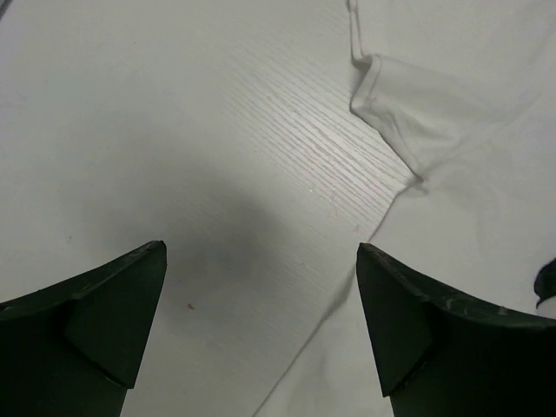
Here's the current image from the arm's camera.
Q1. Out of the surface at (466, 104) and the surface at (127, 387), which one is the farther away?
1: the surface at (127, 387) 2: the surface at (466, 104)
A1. 2

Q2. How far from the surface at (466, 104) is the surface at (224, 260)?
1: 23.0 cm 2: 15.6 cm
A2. 1

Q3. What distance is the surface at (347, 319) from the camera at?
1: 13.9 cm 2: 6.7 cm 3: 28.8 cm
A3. 3

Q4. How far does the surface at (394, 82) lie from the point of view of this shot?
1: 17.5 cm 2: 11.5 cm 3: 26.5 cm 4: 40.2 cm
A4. 3

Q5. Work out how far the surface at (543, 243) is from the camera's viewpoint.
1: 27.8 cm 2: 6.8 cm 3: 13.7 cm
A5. 1

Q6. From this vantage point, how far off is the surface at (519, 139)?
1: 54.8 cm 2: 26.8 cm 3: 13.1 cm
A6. 2

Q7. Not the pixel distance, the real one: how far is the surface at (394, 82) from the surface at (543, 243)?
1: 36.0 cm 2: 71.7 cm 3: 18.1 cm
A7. 3

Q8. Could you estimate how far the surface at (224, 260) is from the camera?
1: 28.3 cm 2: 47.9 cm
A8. 1

